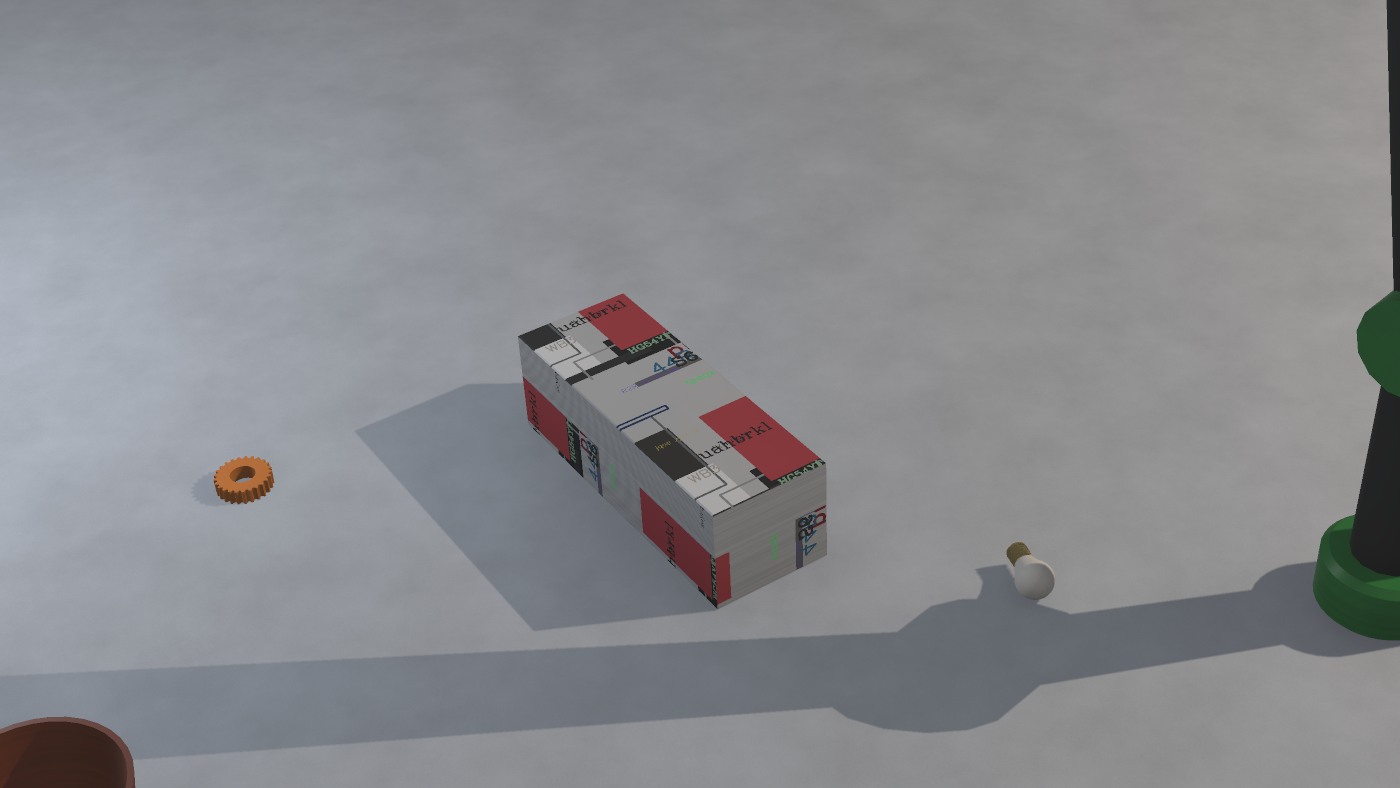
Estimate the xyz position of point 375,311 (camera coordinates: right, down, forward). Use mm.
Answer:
(-214, -54, 1326)

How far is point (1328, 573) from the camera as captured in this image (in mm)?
1043

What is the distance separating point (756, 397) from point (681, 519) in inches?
6.82

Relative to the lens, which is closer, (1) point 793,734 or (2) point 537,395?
(1) point 793,734

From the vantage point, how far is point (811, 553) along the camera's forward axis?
3.627 ft

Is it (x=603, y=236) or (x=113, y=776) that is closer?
(x=113, y=776)

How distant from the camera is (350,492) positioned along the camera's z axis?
3.861 feet

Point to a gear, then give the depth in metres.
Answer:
(245, 488), 1.170 metres

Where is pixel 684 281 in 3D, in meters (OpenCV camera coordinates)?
(-0.010, -0.075, 1.338)

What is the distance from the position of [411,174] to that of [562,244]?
0.154 m

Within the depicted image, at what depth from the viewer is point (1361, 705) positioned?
1008 millimetres

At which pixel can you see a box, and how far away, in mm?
(675, 449), 1088 mm

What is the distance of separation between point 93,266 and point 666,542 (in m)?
0.514

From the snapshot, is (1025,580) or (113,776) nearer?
(113,776)

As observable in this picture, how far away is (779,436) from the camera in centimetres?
109.3

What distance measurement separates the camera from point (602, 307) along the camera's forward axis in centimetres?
120.0

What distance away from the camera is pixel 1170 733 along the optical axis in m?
0.998

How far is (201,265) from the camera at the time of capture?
1.380 metres

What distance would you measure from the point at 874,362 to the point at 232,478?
39.7cm
